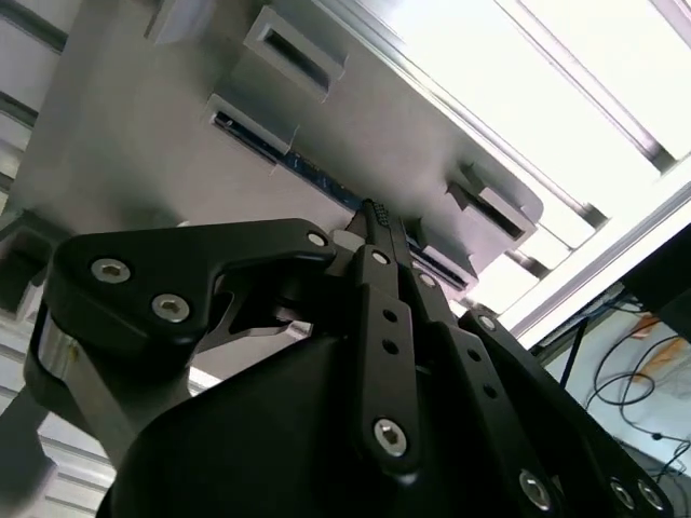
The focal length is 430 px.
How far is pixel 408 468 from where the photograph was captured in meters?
0.062

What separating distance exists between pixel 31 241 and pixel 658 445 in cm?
198.1

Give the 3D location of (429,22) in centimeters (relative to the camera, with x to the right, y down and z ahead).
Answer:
(3.5, -9.6, 17.4)

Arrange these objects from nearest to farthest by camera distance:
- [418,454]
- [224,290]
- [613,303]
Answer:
[418,454]
[224,290]
[613,303]

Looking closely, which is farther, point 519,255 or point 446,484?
point 519,255

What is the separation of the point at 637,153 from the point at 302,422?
0.706ft

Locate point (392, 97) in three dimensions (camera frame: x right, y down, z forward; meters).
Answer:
(0.021, -0.068, 0.184)

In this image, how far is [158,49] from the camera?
173mm

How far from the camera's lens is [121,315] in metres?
0.070

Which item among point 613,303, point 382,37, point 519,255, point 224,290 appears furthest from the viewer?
point 613,303

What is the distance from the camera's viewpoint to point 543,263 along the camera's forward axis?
0.783ft

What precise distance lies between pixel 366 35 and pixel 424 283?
0.111m

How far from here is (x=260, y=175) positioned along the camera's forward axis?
0.202 metres

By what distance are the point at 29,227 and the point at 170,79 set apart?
4.11 inches

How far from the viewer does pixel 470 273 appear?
0.679 ft

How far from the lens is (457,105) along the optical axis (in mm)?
191

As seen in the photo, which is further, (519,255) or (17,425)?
(519,255)

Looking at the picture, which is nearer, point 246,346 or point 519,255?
point 519,255

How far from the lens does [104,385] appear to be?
0.231ft

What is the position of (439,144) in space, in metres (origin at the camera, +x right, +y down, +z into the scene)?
(0.044, -0.051, 0.196)

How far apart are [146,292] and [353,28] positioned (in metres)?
0.145

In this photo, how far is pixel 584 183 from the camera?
213 millimetres

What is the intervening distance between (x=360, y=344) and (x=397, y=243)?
68mm
